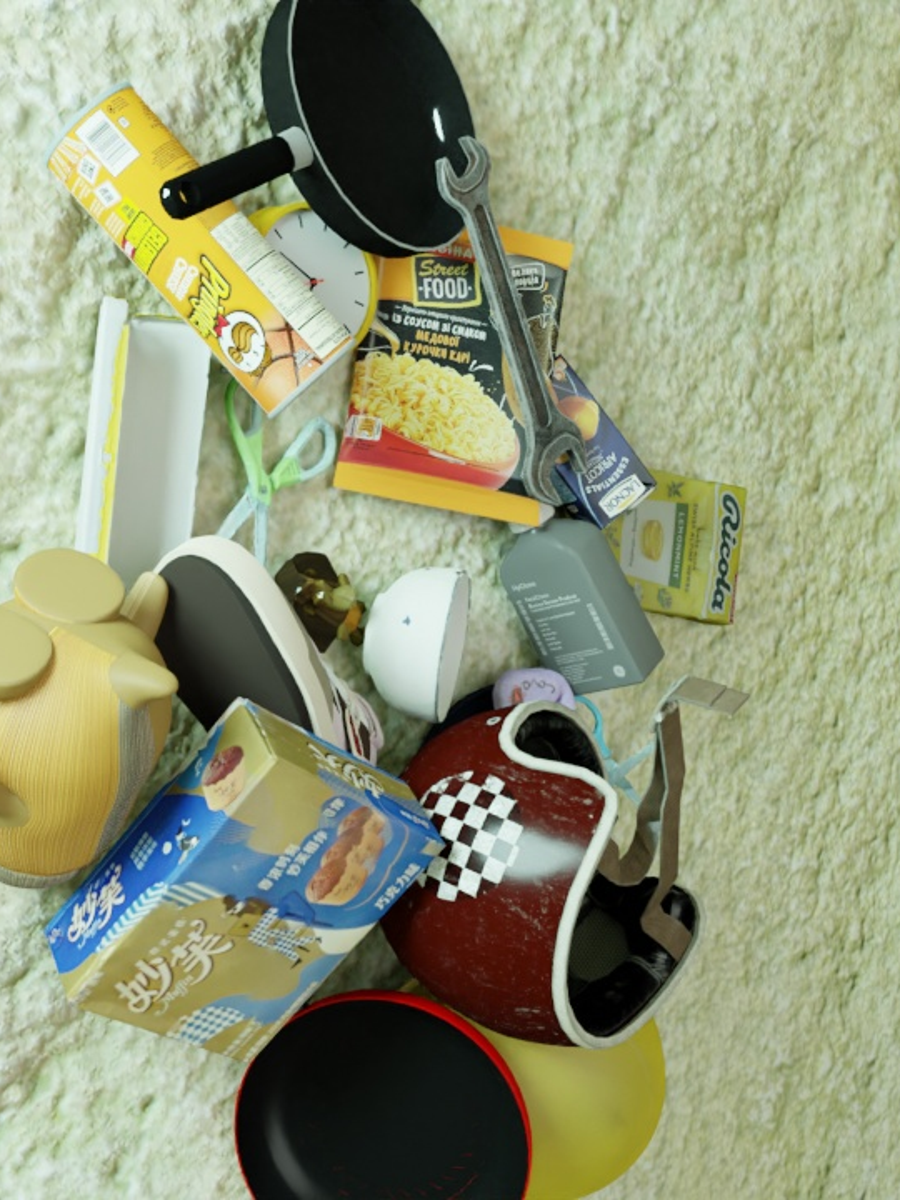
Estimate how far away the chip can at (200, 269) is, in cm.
97.3
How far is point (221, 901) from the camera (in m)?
0.922
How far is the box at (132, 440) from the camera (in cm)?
98.2
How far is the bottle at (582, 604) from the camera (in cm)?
118.9
